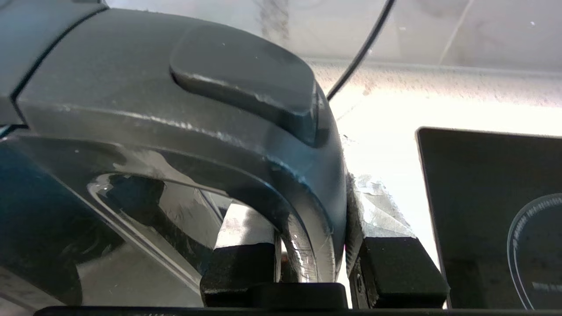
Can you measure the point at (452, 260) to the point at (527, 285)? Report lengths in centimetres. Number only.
6.7
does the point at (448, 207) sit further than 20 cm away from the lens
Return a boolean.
true
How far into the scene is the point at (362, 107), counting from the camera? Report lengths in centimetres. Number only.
39.2
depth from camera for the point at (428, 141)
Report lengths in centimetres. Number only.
36.4
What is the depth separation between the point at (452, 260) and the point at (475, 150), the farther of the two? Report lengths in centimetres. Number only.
6.8
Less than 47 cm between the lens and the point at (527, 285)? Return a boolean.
true
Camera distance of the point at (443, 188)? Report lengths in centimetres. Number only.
33.4
